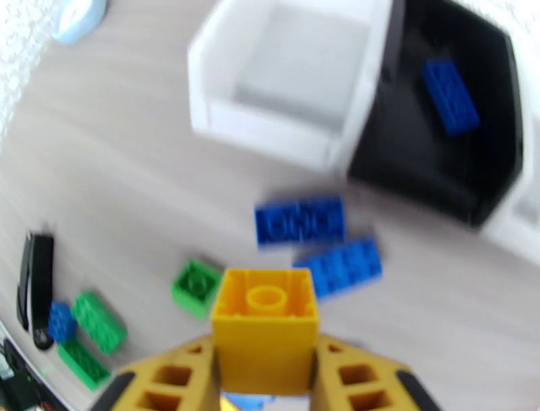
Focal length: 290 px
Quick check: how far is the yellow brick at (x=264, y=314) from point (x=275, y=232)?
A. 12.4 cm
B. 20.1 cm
A
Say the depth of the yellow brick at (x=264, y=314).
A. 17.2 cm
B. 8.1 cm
B
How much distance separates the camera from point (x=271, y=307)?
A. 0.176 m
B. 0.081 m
B
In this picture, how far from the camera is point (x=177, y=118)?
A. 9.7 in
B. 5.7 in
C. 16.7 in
A
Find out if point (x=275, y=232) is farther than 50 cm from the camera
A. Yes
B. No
B
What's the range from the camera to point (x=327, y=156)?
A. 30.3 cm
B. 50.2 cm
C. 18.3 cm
C
